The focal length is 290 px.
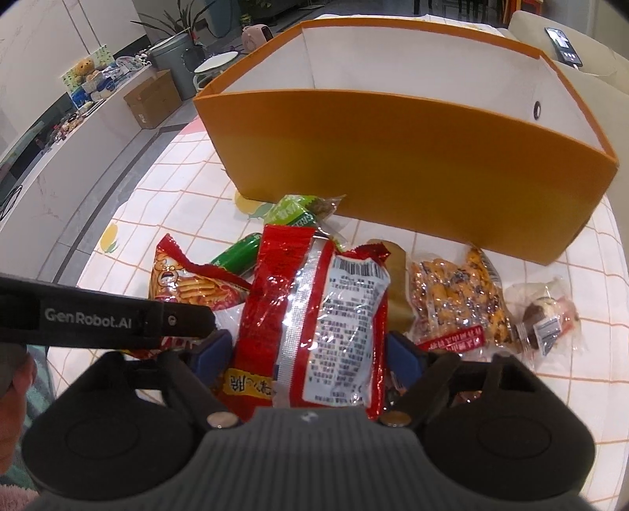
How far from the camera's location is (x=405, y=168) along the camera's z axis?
174 millimetres

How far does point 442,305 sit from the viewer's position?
169 millimetres

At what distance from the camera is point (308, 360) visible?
133 mm

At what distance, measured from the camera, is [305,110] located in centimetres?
16.4

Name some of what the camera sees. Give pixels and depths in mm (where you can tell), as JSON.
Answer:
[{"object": "nut pack", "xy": [456, 299], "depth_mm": 168}, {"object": "cardboard box", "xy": [151, 98], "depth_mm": 1232}, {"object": "white label", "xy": [347, 328], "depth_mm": 140}, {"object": "small clear wrapped sweet", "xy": [543, 318]}]

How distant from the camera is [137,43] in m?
1.29

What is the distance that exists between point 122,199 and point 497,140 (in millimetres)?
1292

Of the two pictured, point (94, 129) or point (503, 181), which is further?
point (94, 129)

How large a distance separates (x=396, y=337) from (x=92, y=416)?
0.12m

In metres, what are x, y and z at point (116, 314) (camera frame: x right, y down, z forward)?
(-0.070, 0.018, 0.089)

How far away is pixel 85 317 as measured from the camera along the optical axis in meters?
0.07

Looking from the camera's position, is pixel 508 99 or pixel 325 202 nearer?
pixel 325 202

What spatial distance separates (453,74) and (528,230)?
8.75 inches

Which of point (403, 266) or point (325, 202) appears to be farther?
point (325, 202)

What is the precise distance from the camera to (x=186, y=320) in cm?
13.8

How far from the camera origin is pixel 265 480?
0.04m

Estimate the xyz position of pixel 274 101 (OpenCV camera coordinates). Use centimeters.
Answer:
(-2.3, -10.3, 16.5)

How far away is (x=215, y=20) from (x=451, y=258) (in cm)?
294.8
